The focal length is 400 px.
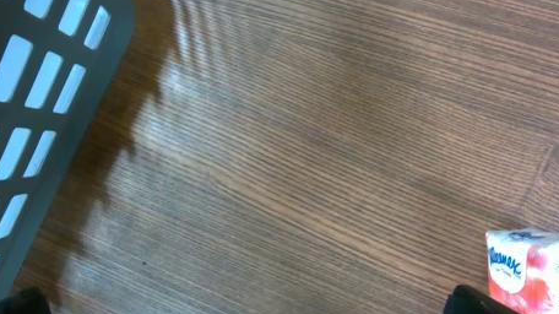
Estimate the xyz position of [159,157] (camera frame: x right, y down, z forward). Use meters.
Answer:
(-0.075, 0.000, 0.243)

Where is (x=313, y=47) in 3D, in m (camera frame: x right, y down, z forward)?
(0.019, -0.064, 0.238)

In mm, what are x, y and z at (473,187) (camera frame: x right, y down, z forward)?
(106, 17, 226)

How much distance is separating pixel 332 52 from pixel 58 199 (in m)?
0.196

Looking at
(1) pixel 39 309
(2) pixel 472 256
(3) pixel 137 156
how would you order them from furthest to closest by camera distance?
(3) pixel 137 156 > (2) pixel 472 256 > (1) pixel 39 309

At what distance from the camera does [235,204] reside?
0.777ft

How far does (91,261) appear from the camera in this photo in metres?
0.243

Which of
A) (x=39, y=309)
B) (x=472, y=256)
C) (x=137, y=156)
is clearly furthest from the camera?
(x=137, y=156)

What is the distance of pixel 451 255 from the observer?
8.84 inches

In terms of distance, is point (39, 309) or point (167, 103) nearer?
point (39, 309)

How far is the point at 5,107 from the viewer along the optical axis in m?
0.155

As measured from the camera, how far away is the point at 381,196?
23.0cm

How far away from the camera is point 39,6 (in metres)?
0.150

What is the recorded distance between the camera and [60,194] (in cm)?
24.7

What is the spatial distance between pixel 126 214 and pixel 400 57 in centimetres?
18.9

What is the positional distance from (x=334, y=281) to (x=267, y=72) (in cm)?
12.8

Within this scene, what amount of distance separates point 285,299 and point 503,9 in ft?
0.669

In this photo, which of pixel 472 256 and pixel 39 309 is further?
pixel 472 256

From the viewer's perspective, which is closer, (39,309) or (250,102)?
(39,309)

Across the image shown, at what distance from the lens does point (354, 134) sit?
23.3 cm

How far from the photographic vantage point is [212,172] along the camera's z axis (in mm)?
239

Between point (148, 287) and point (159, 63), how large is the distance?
14.0 cm
